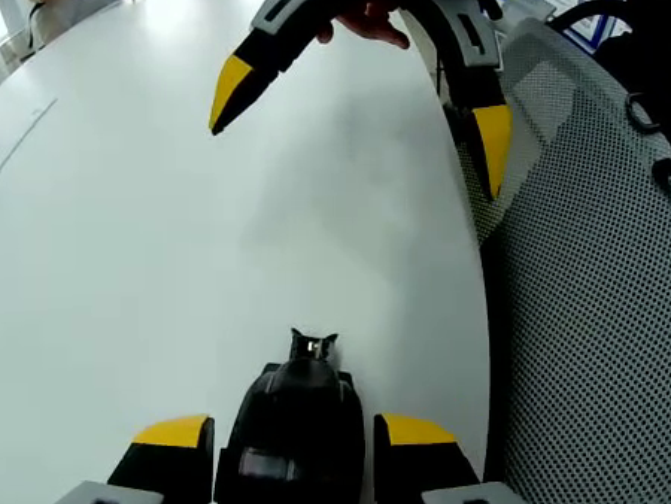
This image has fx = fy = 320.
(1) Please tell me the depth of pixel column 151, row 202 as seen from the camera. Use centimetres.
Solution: 22.2cm, roughly.
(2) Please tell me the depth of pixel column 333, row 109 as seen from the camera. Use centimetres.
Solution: 29.8cm, roughly.
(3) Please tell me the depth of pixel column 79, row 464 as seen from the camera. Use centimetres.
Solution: 11.5cm, roughly.
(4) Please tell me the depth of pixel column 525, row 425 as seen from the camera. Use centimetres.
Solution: 15.7cm, roughly.
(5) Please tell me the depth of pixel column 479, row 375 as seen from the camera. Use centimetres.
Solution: 17.6cm, roughly.
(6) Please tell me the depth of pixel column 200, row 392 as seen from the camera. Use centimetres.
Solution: 15.6cm, roughly.
